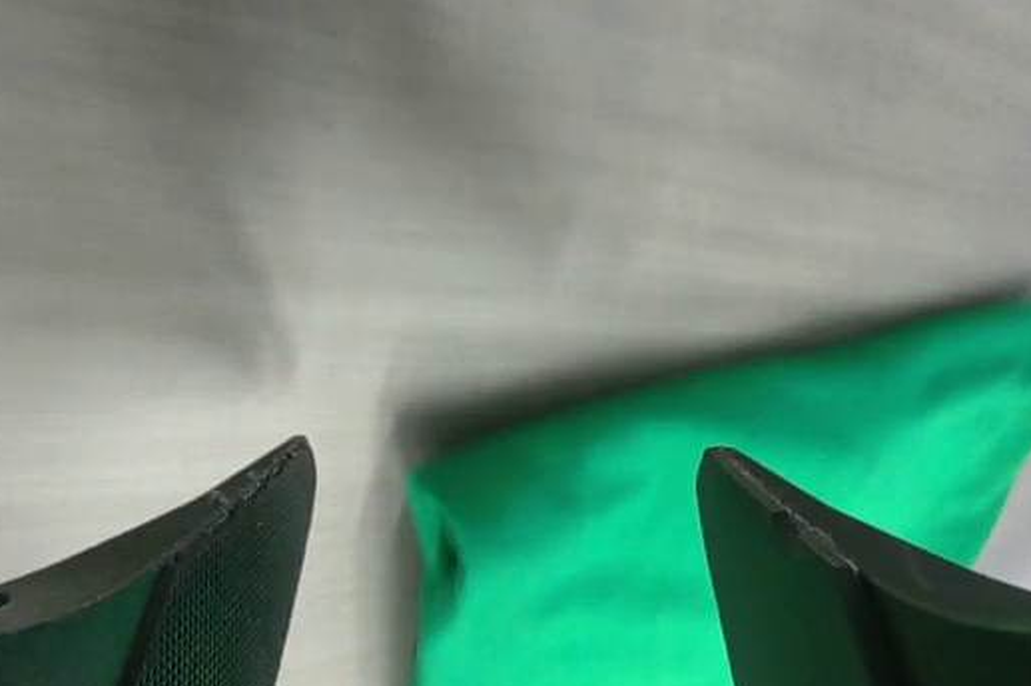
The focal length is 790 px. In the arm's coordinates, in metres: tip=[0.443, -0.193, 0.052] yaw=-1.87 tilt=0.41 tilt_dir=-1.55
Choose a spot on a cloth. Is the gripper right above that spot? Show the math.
Cloth: at (575, 661)
Where the gripper would land: (453, 336)
Offset right in the picture ≈ 0.023 m
Offset up in the picture ≈ -0.122 m
Picture right, in the arm's axes = (cos(yaw), sin(yaw)) = (cos(-1.87), sin(-1.87)) = (-0.295, -0.956)
Picture up, in the arm's axes = (-sin(yaw), cos(yaw)) = (0.956, -0.295)
Move = offset right · picture right + offset up · picture up = 0.023 · (-0.295, -0.956) + (-0.122) · (0.956, -0.295) = (-0.123, 0.014) m
Target = tip + move = (0.443, -0.193) + (-0.123, 0.014) = (0.320, -0.179) m
Length of the move = √((-0.123)² + 0.014²) = 0.124 m
Lined up (within 0.02 m)? 0.124 ≥ 0.02, so no
